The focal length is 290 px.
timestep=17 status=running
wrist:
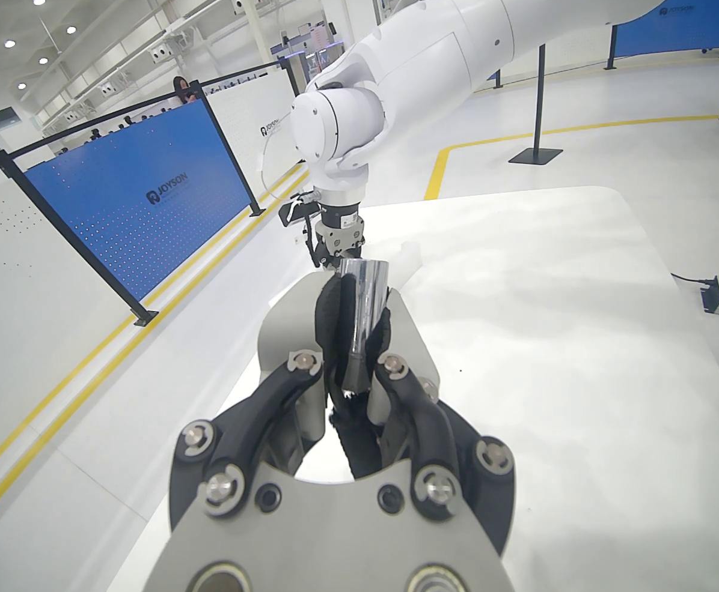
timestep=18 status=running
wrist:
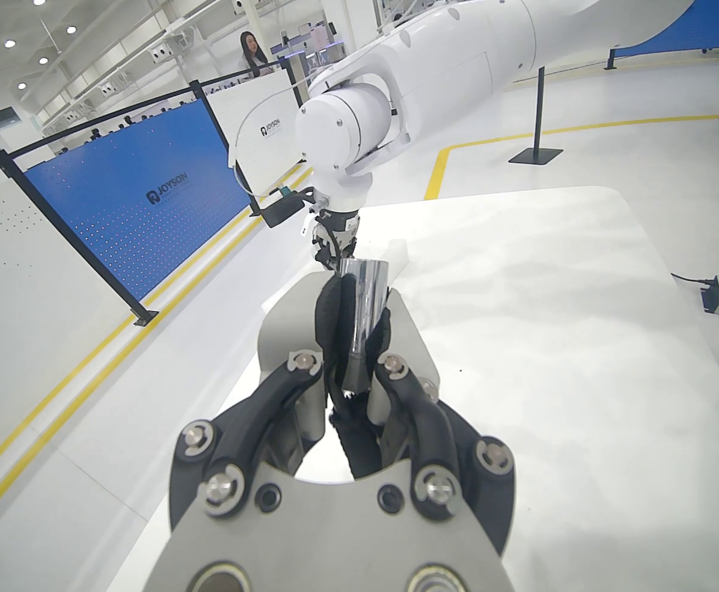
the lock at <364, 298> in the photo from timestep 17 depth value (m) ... 0.11
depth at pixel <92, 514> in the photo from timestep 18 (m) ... 0.89
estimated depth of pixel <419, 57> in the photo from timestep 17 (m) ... 0.27
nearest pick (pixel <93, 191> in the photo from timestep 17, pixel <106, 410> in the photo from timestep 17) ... pixel <106, 410> in the photo from timestep 17
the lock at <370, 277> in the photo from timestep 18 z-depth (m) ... 0.10
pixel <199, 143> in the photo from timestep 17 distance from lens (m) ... 2.19
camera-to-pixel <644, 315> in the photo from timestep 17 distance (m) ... 0.37
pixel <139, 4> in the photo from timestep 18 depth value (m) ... 3.56
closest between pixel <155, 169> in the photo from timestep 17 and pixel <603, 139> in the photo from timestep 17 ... pixel <155, 169> in the photo from timestep 17
